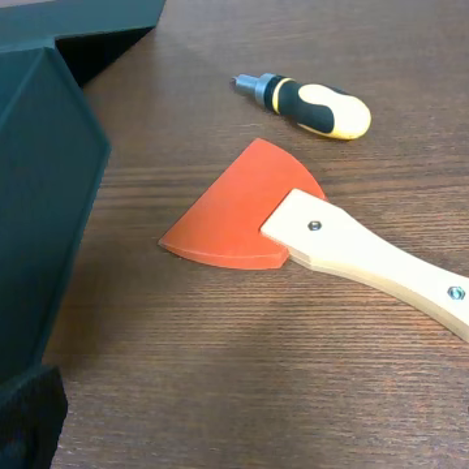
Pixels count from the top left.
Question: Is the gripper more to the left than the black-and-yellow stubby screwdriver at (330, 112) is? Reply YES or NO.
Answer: YES.

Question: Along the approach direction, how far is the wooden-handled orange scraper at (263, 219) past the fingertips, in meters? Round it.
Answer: Close to 0.15 meters.

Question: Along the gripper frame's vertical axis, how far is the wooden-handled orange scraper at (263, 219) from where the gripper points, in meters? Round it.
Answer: Go 0.02 meters down.

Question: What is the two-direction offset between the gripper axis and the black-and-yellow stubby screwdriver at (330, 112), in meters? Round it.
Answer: Go 0.04 meters right and 0.03 meters up.

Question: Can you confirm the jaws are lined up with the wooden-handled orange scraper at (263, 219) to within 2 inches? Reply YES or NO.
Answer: YES.

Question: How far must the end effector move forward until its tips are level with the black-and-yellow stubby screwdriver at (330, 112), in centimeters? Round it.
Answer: 20 centimeters ahead.

